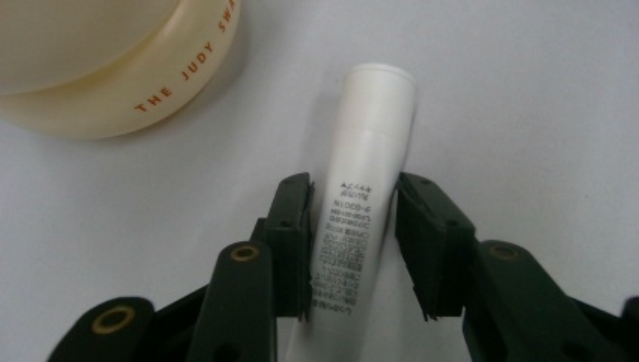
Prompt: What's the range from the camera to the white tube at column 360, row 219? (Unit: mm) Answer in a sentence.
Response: I'd say 81 mm.

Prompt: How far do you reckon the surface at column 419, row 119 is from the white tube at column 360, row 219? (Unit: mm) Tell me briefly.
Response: 56 mm or so.

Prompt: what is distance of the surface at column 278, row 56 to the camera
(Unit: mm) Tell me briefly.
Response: Maybe 127 mm.

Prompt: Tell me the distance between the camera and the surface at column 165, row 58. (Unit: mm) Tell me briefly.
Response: 95 mm.

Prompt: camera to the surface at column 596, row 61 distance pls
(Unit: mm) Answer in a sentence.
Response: The camera is 119 mm from the surface at column 596, row 61.

